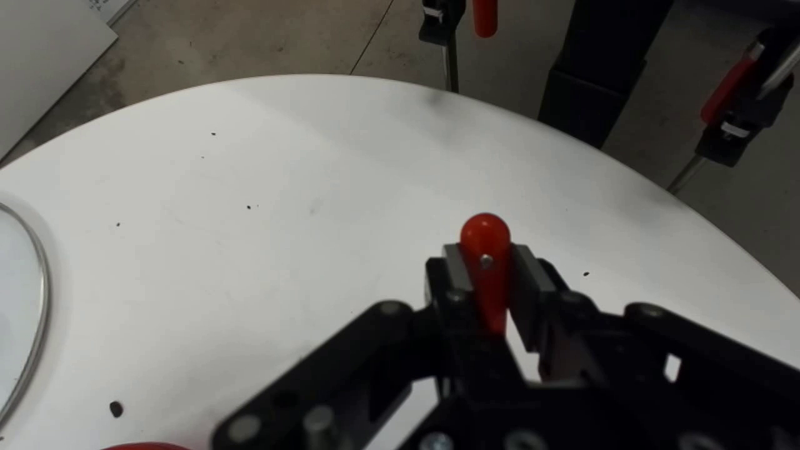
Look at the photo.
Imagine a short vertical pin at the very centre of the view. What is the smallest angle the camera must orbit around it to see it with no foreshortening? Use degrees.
around 70°

